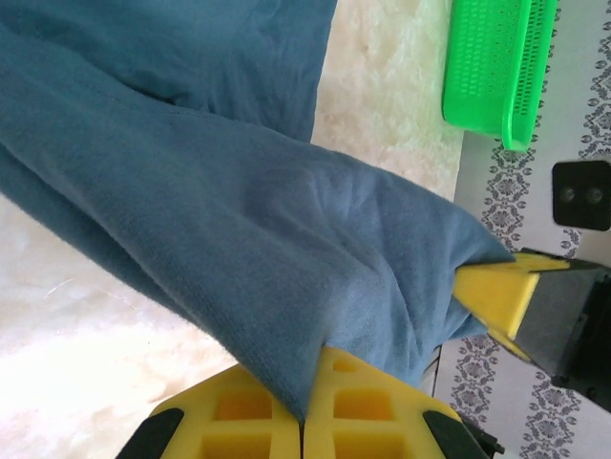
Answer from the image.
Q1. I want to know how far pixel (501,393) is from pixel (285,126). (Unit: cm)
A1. Approximately 69.2 cm

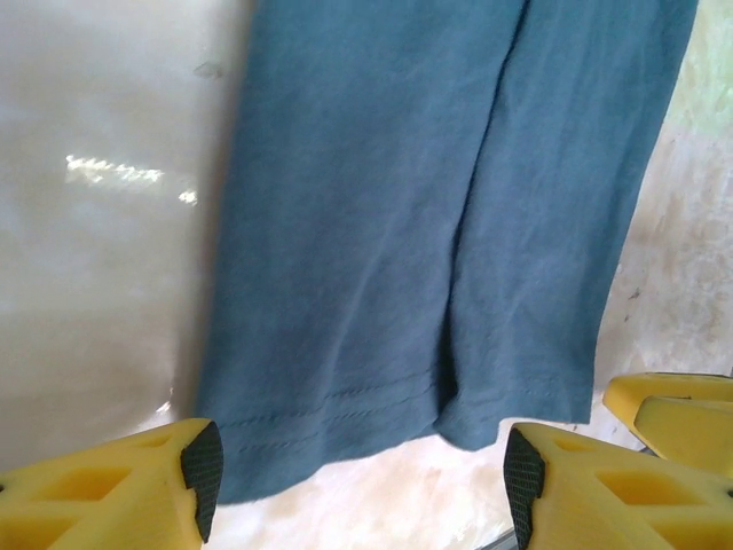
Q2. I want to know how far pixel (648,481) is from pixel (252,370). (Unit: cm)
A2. Approximately 8.3 cm

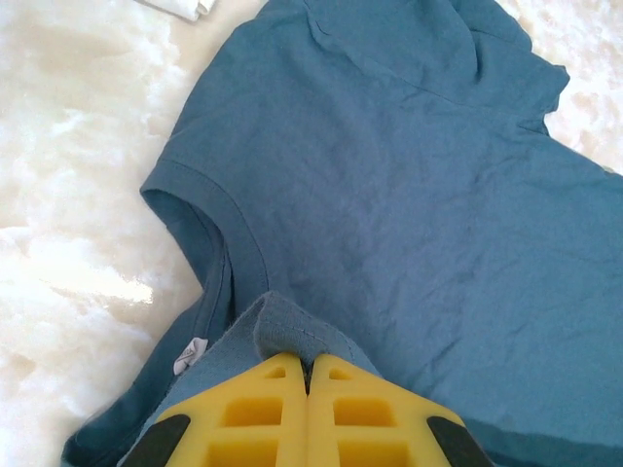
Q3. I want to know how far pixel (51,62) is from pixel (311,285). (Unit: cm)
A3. Approximately 18.7 cm

